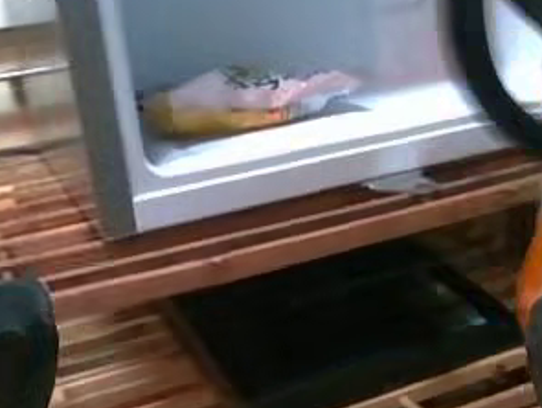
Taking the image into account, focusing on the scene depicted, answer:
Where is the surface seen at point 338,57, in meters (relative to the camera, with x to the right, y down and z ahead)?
(0.060, -0.129, 0.676)

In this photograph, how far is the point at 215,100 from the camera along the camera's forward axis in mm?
556

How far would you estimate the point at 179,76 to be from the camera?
24.61 inches

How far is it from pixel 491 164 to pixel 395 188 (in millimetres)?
83

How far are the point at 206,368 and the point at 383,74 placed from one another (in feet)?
1.031

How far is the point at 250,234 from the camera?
0.464 m

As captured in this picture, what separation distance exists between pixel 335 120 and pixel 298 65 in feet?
0.383

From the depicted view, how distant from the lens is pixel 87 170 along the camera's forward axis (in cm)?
45.1

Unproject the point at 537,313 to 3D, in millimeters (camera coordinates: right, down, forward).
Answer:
(36, 15, 102)

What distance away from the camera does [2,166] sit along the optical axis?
70.7cm

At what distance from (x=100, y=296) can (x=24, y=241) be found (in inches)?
4.04

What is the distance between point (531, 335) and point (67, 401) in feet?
1.880

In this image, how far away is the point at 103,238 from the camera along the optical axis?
0.470 m

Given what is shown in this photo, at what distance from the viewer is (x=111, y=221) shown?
45.6 cm

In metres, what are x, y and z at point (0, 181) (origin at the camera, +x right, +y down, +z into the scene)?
(-0.241, -0.020, 0.658)

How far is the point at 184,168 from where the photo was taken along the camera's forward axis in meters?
0.476

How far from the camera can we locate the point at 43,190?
23.73 inches
